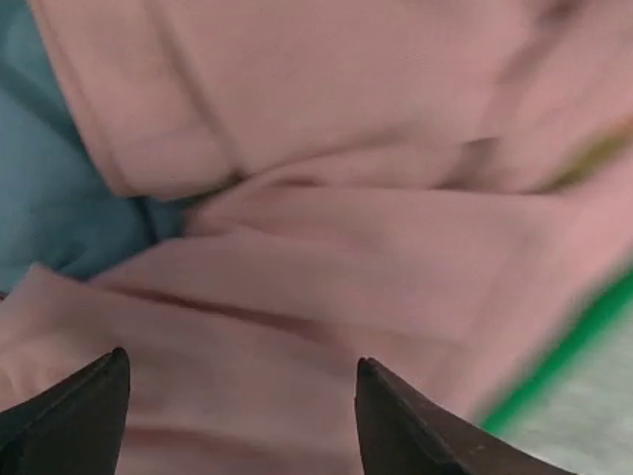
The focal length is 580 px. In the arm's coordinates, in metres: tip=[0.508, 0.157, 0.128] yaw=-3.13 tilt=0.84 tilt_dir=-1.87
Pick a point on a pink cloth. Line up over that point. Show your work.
Pink cloth: at (335, 75)
Going straight down, the gripper lands at: (224, 357)
Error right in the picture ≈ 0.027 m
Error up in the picture ≈ 0.077 m
Picture right, in the arm's axes = (cos(yaw), sin(yaw)) = (cos(-3.13), sin(-3.13)) = (-1.000, -0.012)
Picture up, in the arm's axes = (-sin(yaw), cos(yaw)) = (0.012, -1.000)
Move = error right · picture right + error up · picture up = 0.027 · (-1.000, -0.012) + 0.077 · (0.012, -1.000) = (-0.026, -0.077) m
New position = tip + move = (0.508, 0.157) + (-0.026, -0.077) = (0.482, 0.080) m
Length of the move = √((-0.026)² + (-0.077)²) = 0.081 m
Lined up to begin with (within 0.02 m)? 0.081 ≥ 0.02, so no
